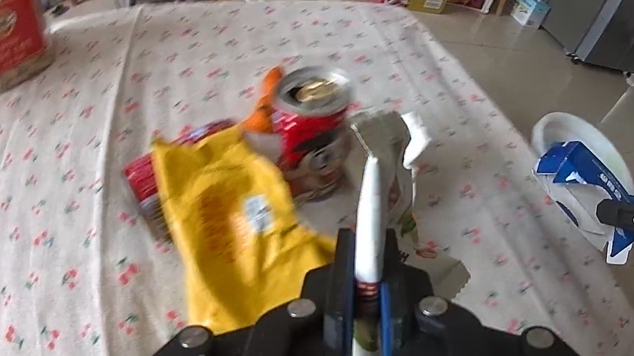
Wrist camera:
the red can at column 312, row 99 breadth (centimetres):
4.4
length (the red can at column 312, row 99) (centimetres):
9.0
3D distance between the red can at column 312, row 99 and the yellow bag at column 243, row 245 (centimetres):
9.0
